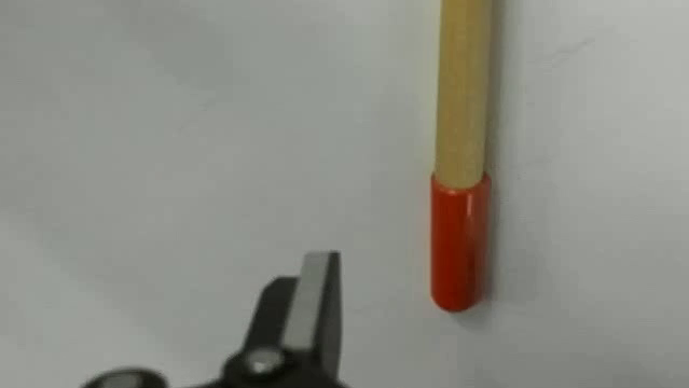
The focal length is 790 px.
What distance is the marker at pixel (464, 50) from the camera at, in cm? About 19.2 cm.
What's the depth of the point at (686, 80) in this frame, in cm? About 19.6 cm.
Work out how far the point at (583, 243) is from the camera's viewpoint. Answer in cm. Roughly 23.0 cm.
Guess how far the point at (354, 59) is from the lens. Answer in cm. Around 21.1 cm.
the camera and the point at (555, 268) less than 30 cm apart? yes
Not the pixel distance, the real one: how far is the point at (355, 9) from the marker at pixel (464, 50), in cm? About 3.1 cm apart.
